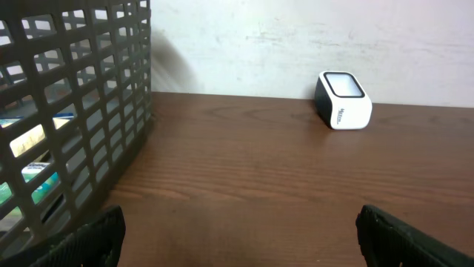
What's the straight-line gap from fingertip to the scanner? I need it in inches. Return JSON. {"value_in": 17.4}
